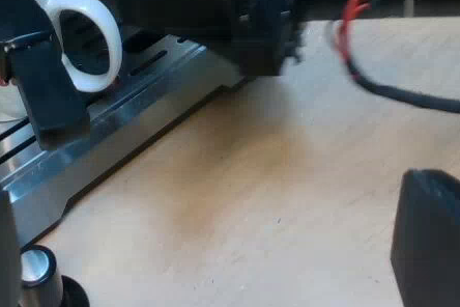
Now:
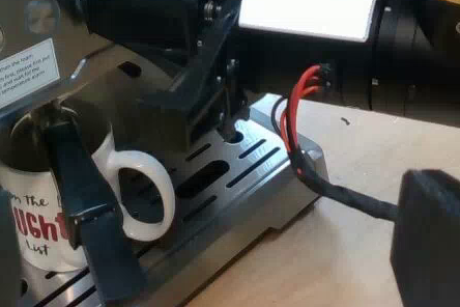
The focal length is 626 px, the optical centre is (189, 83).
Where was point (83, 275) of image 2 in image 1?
[22, 125]
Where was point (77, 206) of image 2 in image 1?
[7, 33]
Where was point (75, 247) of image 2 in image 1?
[7, 81]
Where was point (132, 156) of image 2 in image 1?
out of view
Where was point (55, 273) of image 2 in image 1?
out of view
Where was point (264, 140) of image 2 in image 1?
out of view
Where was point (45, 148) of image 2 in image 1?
out of view
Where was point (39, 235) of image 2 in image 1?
out of view
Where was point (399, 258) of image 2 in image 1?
on the gripper
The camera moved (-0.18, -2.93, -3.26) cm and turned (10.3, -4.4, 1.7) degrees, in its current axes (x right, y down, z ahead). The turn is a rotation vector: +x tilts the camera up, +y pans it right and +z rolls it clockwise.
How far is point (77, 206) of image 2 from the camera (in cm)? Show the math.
Same point in image 1: (7, 33)
Lens distortion: small
With the camera's turn undone = (7, 33) rotated by (-10.3, 4.4, -1.7) degrees = (58, 150)
Shift in y = 150 − 206 = -56 px
Pixels from centre = 150 − 83 = 67 px
Depth = (focal length × move down − pixels from centre × move ahead) / shift = (626 × (-2.93) − 67 × (-3.26)) / (-56) = (-1834.18 − (-218.42)) / (-56) = -1615.76 / (-56) = 28.9 cm
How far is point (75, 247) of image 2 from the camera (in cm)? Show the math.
Same point in image 1: (7, 81)
Lens distortion: small
With the camera's turn undone = (7, 81) rotated by (-10.3, 4.4, -1.7) degrees = (57, 198)
Shift in y = 198 − 247 = -49 px
Pixels from centre = 198 − 83 = 115 px
Depth = (focal length × move down − pixels from centre × move ahead) / shift = (626 × (-2.93) − 115 × (-3.26)) / (-49) = (-1834.18 − (-374.9)) / (-49) = -1459.28 / (-49) = 29.8 cm
